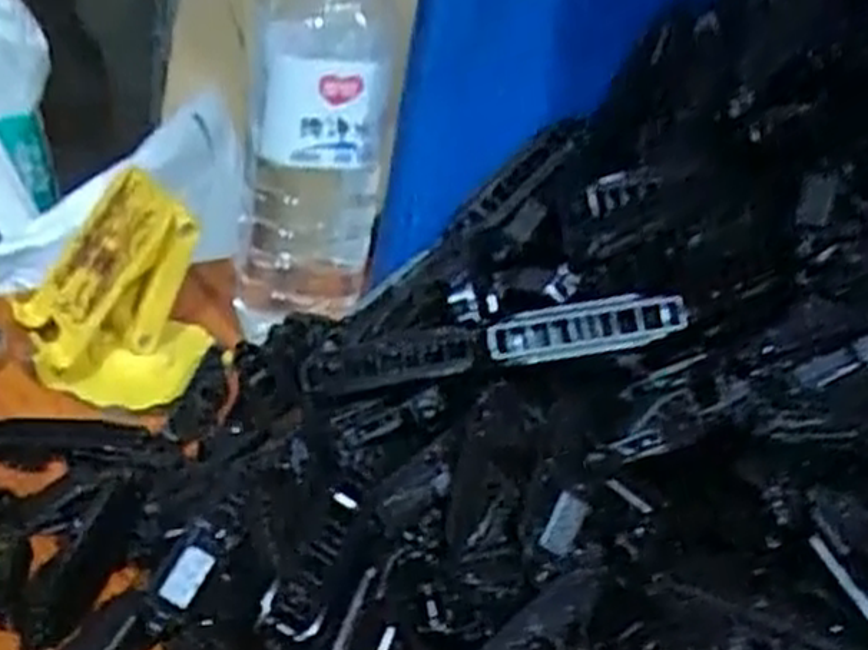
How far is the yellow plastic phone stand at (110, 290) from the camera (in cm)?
49.5
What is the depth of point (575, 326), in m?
0.41
